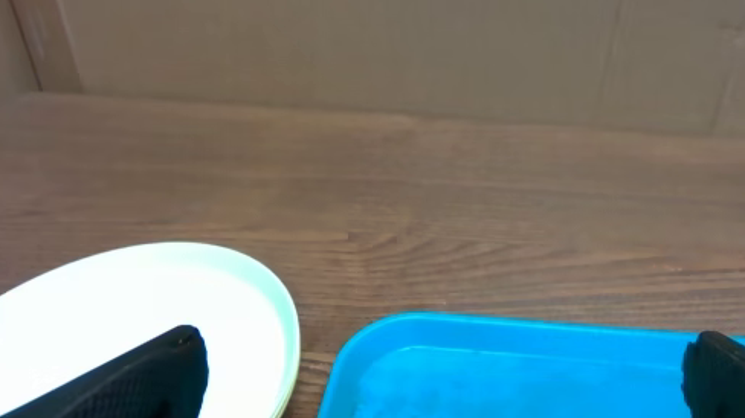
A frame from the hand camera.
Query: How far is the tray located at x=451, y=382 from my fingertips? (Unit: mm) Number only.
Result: 204
